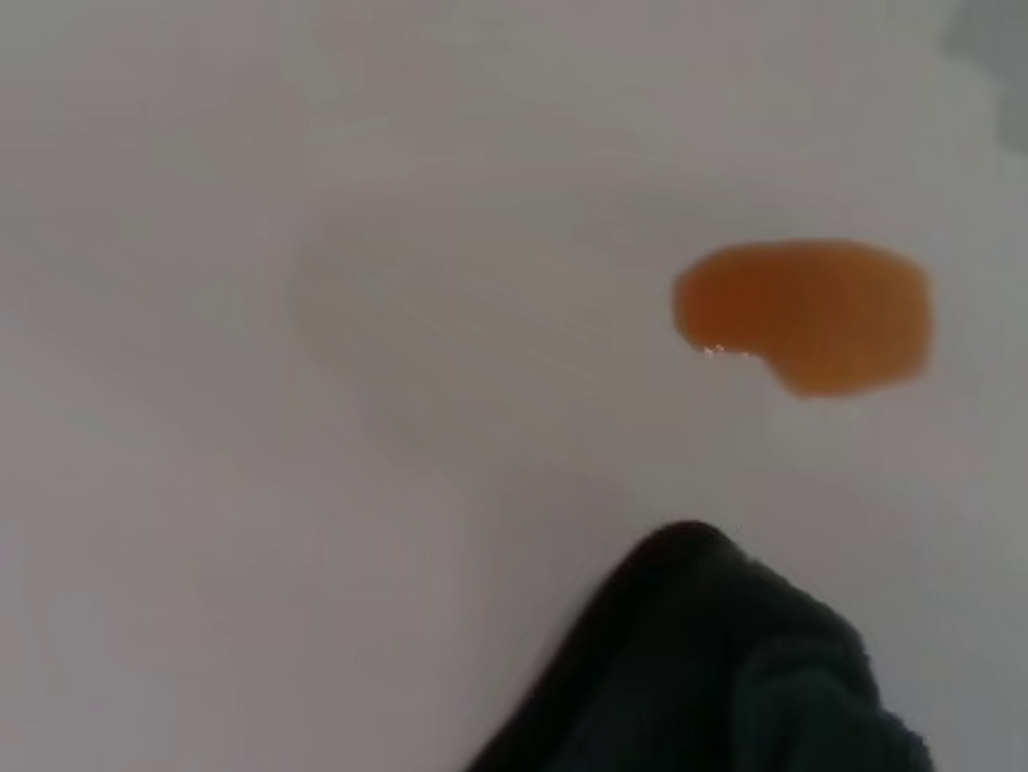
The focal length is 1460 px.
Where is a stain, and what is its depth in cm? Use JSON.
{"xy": [808, 312], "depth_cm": 27.4}
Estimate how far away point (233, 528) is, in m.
0.242
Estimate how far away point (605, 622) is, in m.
0.219
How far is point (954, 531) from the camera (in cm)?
24.9
